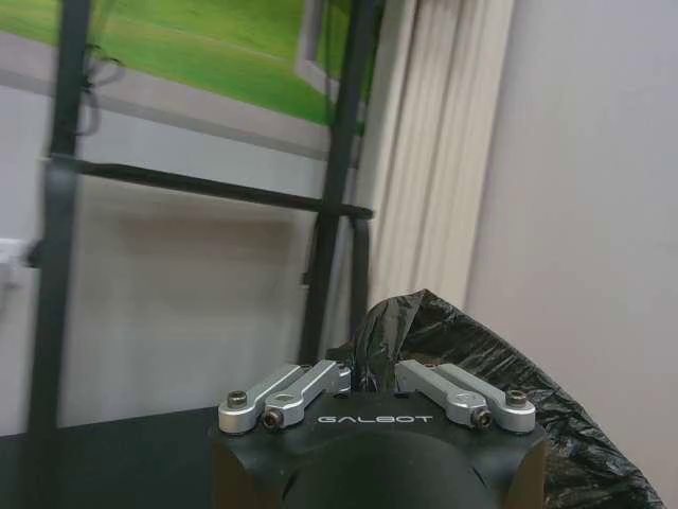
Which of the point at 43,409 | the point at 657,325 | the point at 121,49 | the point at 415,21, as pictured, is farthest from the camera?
the point at 415,21

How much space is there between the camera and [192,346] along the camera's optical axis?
95.7 cm

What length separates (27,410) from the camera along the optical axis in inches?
21.00

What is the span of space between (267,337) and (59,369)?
0.545m

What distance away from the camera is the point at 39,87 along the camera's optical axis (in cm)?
72.6

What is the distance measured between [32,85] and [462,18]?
94.3 cm

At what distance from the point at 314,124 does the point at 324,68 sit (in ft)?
0.449

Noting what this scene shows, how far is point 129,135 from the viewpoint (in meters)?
0.814

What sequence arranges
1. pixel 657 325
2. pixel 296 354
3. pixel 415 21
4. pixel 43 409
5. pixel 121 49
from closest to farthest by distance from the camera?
pixel 43 409 → pixel 121 49 → pixel 657 325 → pixel 415 21 → pixel 296 354

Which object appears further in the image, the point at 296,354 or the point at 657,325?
the point at 296,354

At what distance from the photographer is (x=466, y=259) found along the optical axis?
118.4cm

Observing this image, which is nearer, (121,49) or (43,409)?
(43,409)

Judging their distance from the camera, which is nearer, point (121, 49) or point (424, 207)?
point (121, 49)

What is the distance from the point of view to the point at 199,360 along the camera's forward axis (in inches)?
38.25

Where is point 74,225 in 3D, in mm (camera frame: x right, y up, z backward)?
(-359, 47, -562)

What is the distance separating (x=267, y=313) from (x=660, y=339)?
33.94 inches

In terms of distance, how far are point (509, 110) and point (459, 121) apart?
0.183 m

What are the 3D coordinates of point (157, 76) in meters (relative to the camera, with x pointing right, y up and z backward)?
(-0.361, 0.362, -0.820)

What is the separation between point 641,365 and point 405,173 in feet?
2.163

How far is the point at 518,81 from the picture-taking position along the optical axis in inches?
44.61

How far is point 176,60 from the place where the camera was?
0.833 meters

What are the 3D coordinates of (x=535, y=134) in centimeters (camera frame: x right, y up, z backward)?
(51.2, 33.1, -108.9)

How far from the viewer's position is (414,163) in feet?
3.360
